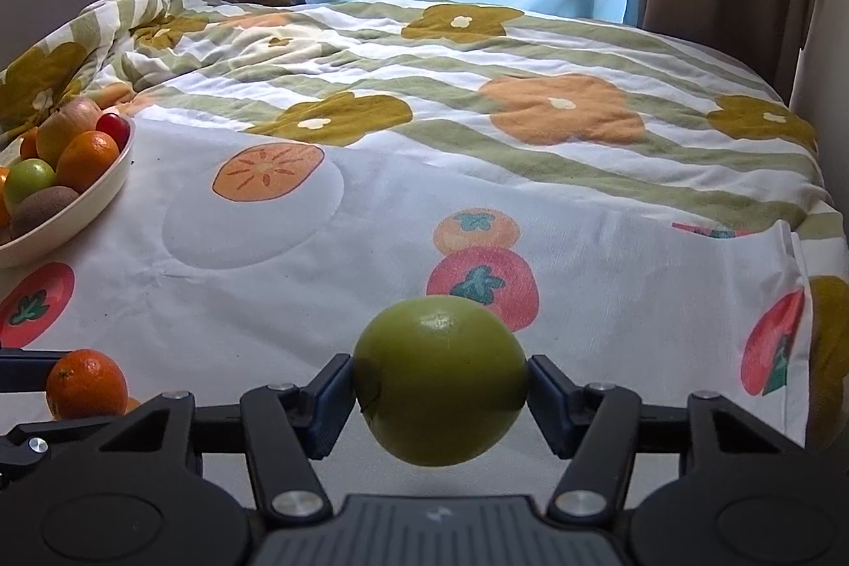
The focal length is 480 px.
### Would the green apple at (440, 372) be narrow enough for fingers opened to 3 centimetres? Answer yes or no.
No.

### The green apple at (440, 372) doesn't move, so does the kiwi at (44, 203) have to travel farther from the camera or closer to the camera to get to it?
closer

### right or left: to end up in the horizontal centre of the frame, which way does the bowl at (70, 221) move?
right

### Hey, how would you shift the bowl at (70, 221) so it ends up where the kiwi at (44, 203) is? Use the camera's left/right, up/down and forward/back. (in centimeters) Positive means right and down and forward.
[-2.2, -1.3, -0.8]

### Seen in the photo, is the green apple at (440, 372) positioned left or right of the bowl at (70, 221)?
right

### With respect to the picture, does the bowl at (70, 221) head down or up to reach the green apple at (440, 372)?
down

